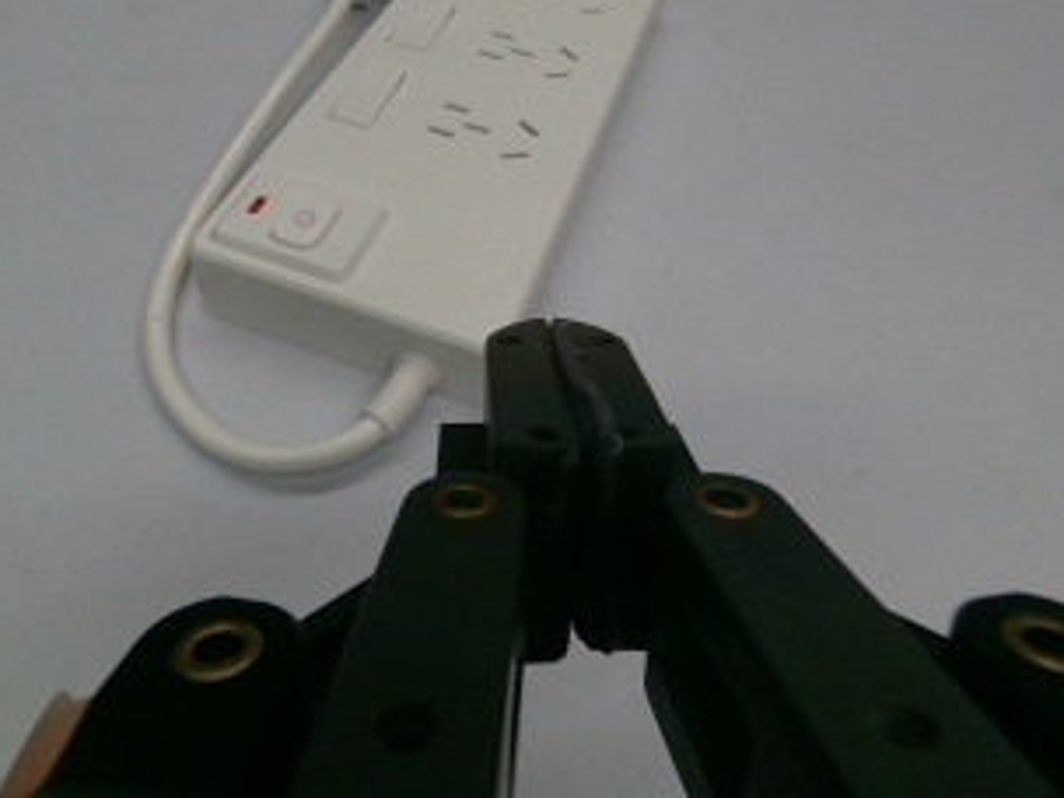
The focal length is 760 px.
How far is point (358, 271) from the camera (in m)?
0.191
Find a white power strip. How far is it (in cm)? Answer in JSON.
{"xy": [446, 152], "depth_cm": 22.0}
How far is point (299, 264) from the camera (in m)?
0.188
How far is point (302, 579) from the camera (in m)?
0.169
